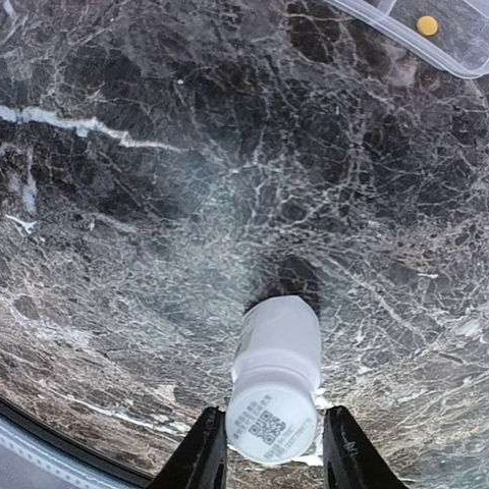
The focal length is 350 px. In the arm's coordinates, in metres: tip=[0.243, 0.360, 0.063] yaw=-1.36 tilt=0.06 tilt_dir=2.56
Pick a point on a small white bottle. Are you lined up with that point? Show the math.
Small white bottle: at (275, 372)
Spot straight below the gripper: (274, 422)
Error right in the picture ≈ 0.000 m
Error up in the picture ≈ 0.013 m
Picture right, in the arm's axes = (cos(yaw), sin(yaw)) = (cos(-1.36), sin(-1.36)) = (0.209, -0.978)
Picture up, in the arm's axes = (-sin(yaw), cos(yaw)) = (0.978, 0.209)
Move = error right × picture right + error up × picture up = 0.000 × (0.209, -0.978) + 0.013 × (0.978, 0.209) = (0.013, 0.003) m
New position = tip + move = (0.243, 0.360) + (0.013, 0.003) = (0.256, 0.363) m
Distance to move = √(0.013² + 0.003²) = 0.013 m
Lined up (within 0.02 m)? 0.013 < 0.02, so yes
